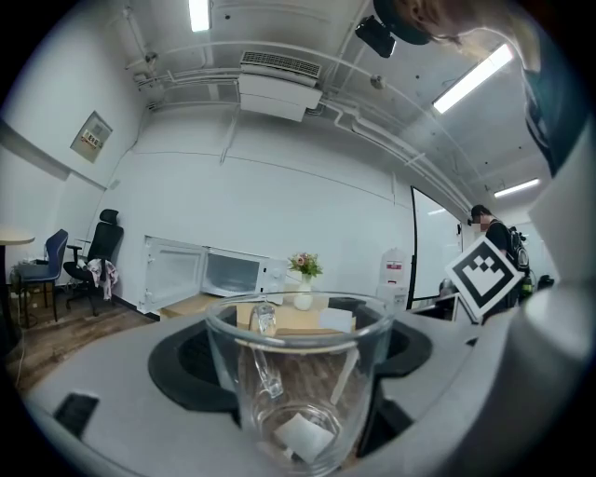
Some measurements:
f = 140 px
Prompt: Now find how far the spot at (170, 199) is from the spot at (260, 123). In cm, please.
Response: 165.4 cm

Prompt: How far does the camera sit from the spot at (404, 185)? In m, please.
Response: 2.223 m

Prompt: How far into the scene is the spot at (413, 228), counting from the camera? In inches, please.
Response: 83.3 in

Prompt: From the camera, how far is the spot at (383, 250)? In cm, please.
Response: 188.3 cm

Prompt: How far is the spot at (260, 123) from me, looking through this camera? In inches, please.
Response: 68.7 in

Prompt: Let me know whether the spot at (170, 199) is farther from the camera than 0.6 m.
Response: Yes

